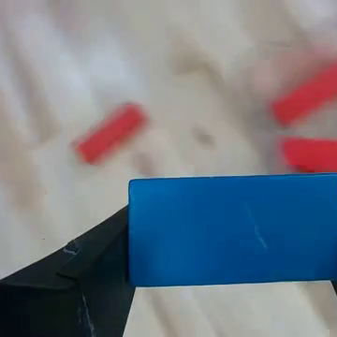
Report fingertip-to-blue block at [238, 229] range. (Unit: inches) 1 inch in a straight line.
